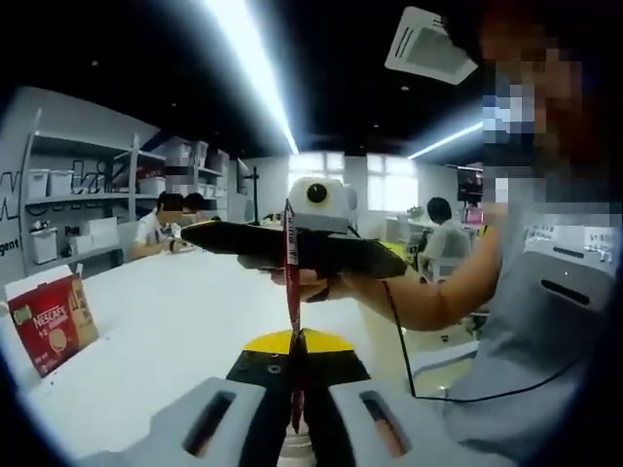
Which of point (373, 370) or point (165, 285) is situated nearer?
point (373, 370)

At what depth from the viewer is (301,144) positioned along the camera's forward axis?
4835 millimetres

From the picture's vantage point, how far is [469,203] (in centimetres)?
219.1

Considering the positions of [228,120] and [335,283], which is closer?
[335,283]

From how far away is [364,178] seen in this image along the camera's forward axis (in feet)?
16.21

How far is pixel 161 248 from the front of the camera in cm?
116.8

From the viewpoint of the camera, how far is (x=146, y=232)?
117.4 cm

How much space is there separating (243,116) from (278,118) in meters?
0.65

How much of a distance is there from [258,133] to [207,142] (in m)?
1.18

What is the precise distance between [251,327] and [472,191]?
9.362 feet

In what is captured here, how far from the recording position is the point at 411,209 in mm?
4639

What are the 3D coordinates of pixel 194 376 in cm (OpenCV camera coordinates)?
(-19.6, 24.7, 26.1)

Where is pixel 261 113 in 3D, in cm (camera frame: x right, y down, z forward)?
(-76.7, -213.2, 308.0)

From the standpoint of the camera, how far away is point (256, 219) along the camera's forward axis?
7.325 feet

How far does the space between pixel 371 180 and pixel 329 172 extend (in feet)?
3.57

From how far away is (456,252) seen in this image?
1.38 m

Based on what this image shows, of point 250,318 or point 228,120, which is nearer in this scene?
point 250,318
